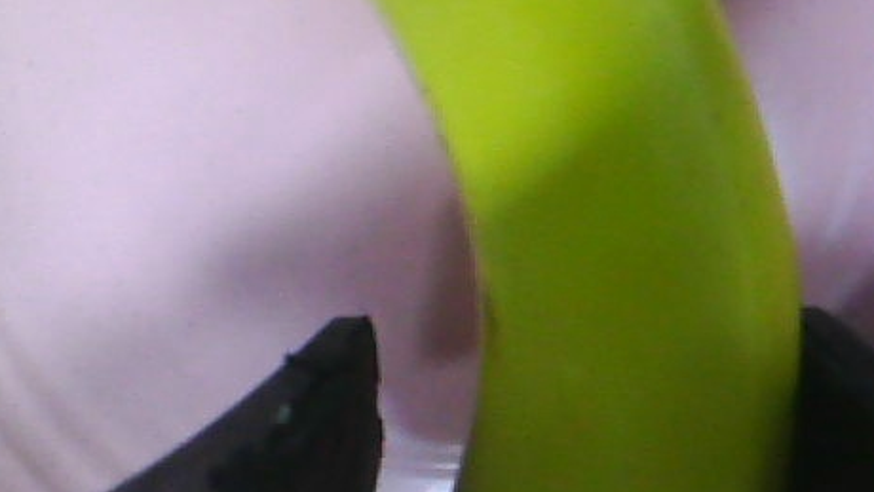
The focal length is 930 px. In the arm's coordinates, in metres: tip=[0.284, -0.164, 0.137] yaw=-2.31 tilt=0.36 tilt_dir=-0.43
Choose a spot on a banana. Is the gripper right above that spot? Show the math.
Banana: pixel (588, 120)
Going straight down, the gripper lands at: (566, 424)
Offset right in the picture ≈ 0.004 m
Offset up in the picture ≈ 0.037 m
Picture right, in the arm's axes = (cos(yaw), sin(yaw)) = (cos(-2.31), sin(-2.31)) = (-0.674, -0.739)
Picture up, in the arm's axes = (-sin(yaw), cos(yaw)) = (0.739, -0.674)
Move = offset right × picture right + offset up × picture up = 0.004 × (-0.674, -0.739) + 0.037 × (0.739, -0.674) = (0.025, -0.028) m
Target = tip + move = (0.284, -0.164) + (0.025, -0.028) = (0.309, -0.192) m
Length of the move = √(0.025² + (-0.028)²) = 0.038 m
Lined up (within 0.02 m)? 0.038 ≥ 0.02, so no
